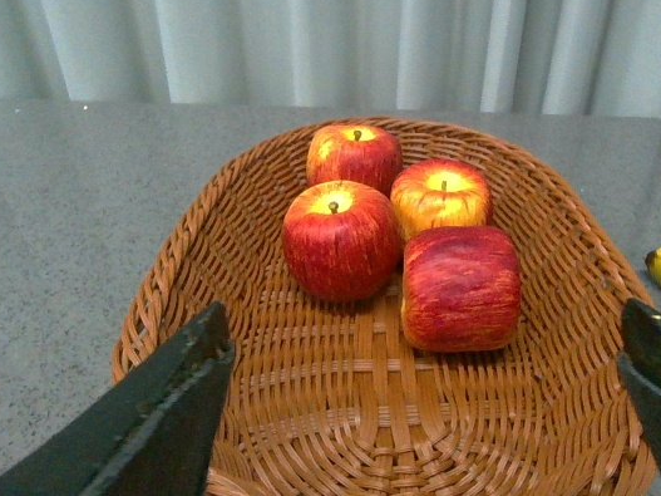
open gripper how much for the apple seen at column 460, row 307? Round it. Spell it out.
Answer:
two inches
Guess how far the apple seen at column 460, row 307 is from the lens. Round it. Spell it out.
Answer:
ten inches
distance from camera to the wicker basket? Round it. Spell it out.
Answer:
ten inches
